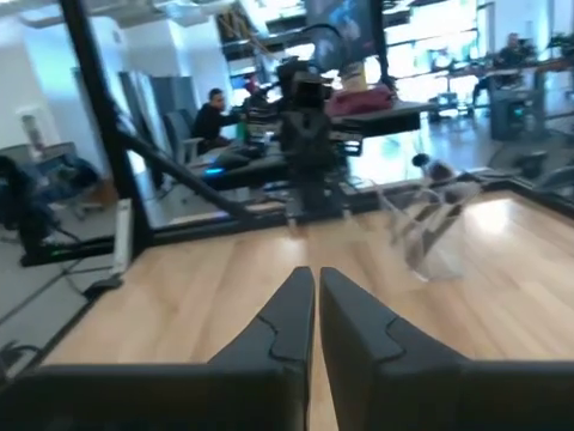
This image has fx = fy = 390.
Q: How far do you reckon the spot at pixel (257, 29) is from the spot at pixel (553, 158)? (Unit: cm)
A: 344.2
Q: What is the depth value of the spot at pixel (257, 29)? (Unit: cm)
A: 469.4
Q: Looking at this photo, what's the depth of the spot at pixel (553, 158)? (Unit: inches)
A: 121.0
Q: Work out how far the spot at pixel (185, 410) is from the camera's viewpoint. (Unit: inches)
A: 1.4
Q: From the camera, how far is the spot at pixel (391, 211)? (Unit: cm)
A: 54.4
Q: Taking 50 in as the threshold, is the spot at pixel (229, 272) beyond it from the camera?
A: nope
